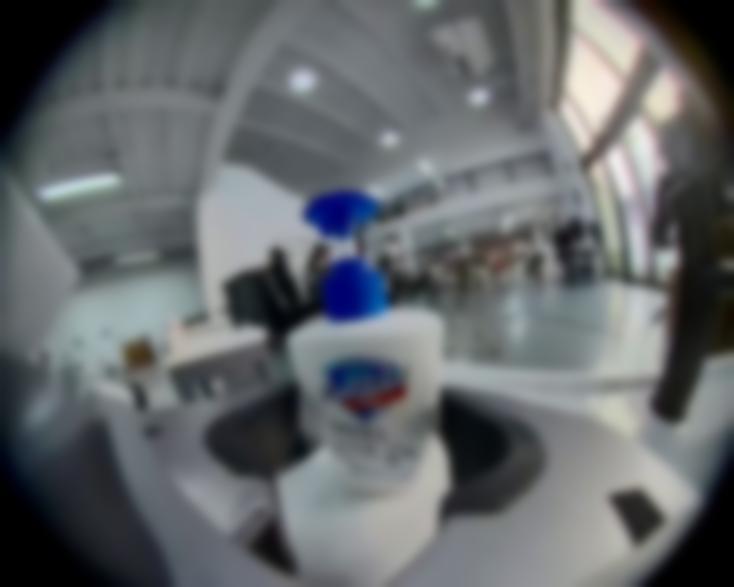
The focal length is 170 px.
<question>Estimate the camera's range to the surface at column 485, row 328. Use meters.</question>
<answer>1.42</answer>
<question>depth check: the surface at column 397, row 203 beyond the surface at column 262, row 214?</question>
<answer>Yes</answer>
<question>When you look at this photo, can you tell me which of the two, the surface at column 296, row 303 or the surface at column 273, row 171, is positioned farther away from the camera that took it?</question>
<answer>surface at column 273, row 171</answer>
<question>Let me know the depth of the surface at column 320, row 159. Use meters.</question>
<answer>5.51</answer>
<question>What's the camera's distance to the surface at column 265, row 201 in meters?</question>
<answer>3.08</answer>
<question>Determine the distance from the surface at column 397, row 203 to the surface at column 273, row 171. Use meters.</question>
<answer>4.98</answer>
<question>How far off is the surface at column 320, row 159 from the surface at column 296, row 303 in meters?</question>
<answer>6.72</answer>
